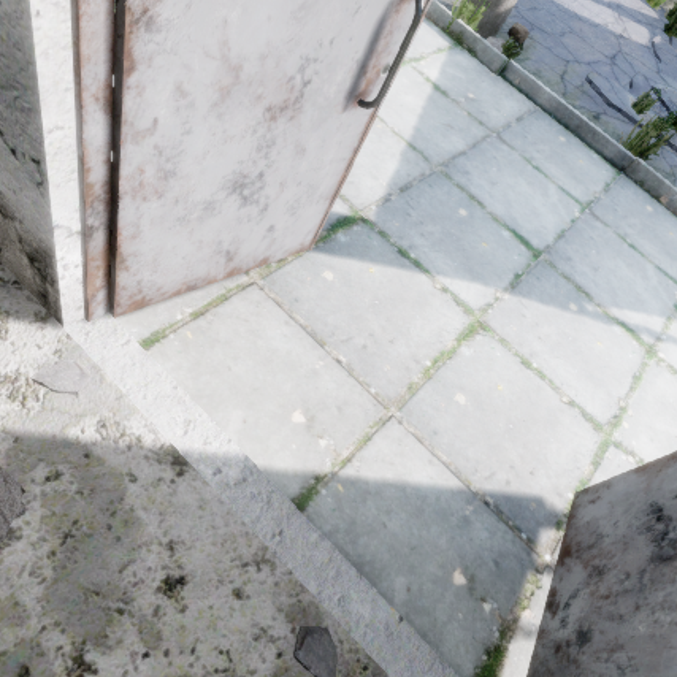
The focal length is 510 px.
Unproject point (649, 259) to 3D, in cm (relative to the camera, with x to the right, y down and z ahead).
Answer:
(247, -60, 450)

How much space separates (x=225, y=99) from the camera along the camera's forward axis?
1670 millimetres

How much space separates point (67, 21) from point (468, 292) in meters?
2.62

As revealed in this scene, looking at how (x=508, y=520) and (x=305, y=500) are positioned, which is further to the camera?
(x=508, y=520)

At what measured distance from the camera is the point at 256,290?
2.68 m

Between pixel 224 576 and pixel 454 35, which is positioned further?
pixel 454 35

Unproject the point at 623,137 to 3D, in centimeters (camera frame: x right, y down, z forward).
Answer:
(284, -198, 577)

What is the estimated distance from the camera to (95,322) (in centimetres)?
209

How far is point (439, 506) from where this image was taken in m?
2.36

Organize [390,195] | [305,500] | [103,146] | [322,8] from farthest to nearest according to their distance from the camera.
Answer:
[390,195] → [305,500] → [322,8] → [103,146]

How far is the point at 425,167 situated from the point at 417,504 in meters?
2.64

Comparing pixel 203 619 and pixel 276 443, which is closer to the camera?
pixel 203 619

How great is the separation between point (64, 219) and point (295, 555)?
4.74 feet

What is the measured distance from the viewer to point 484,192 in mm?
4123

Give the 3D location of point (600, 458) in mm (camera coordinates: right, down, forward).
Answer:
(1447, 695, 2957)

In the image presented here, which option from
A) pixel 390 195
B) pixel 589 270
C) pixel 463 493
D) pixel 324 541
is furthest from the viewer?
pixel 589 270

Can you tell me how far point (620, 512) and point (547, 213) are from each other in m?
2.73

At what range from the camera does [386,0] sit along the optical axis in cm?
184

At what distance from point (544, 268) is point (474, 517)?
2.11 meters

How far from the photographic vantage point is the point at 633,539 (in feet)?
6.66

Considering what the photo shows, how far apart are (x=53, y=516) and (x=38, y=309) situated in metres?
0.88

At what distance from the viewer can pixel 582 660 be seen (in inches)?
70.4

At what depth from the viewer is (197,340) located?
7.75 feet
